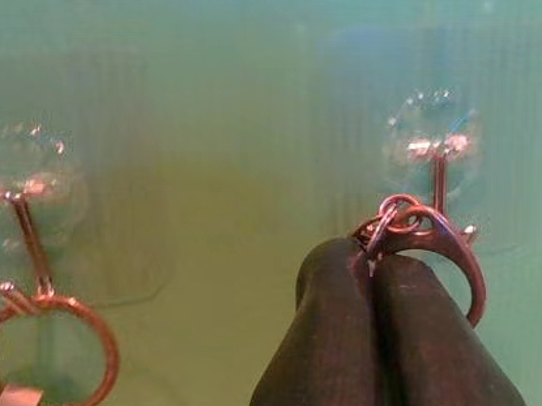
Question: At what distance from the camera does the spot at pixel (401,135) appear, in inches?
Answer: 4.6 inches

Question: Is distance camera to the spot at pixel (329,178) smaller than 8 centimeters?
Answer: No

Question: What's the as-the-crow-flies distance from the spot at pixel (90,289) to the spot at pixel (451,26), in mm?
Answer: 99 millimeters

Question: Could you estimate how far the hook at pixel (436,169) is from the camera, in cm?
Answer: 11.9 centimeters

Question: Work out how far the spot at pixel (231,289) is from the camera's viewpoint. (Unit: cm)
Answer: 12.5 centimeters

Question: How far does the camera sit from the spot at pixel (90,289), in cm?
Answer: 12.2 centimeters

